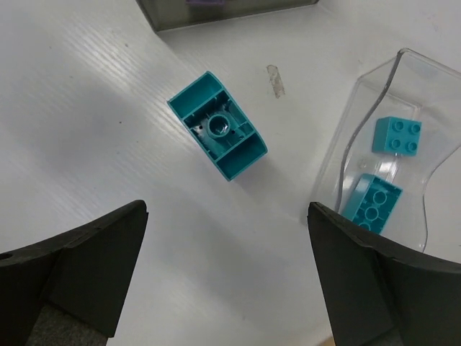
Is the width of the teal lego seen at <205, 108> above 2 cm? yes
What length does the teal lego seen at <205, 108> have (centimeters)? around 6.3 cm
